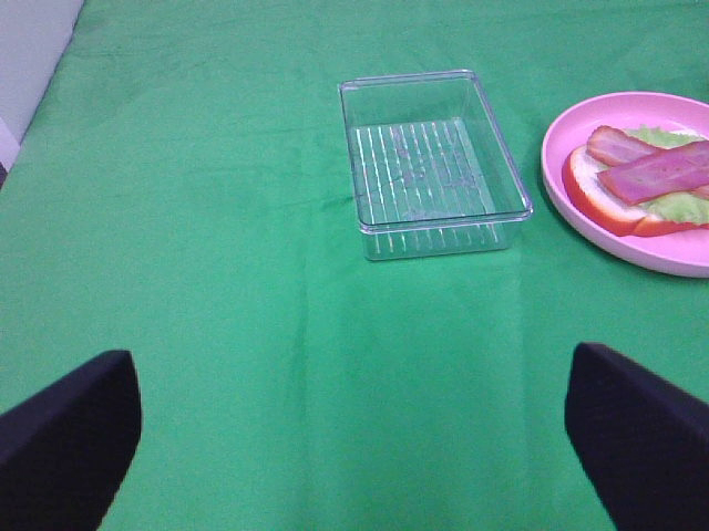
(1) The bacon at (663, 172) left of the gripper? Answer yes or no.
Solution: no
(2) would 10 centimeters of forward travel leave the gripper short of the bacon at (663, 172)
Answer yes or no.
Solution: yes
